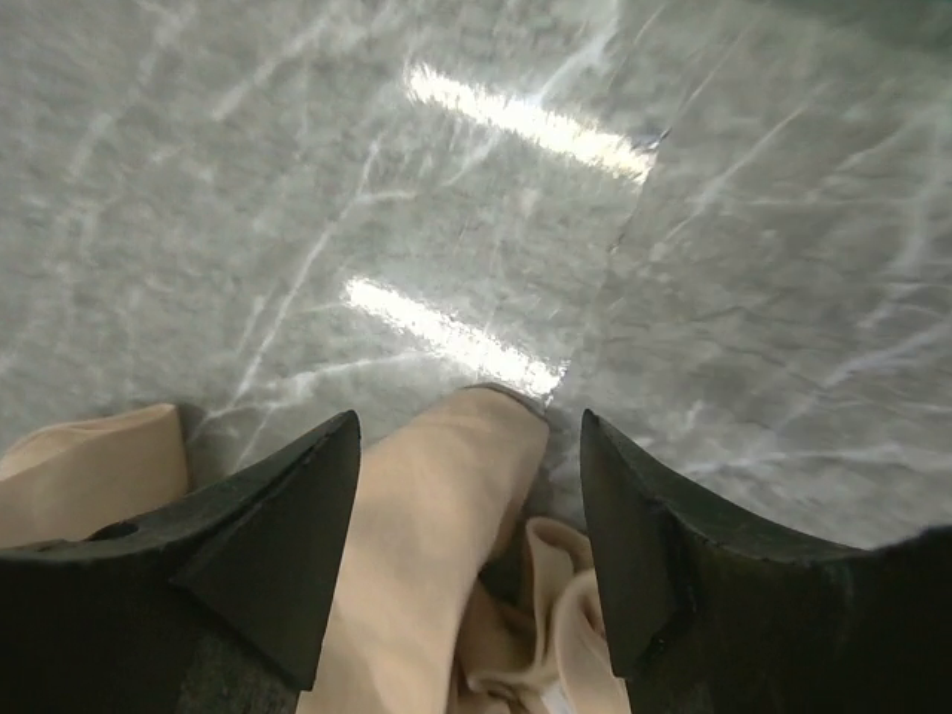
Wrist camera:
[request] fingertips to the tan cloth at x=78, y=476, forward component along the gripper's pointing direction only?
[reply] Approx. 1.7 inches.
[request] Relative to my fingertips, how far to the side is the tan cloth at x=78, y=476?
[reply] Estimate: 7.2 inches to the left.
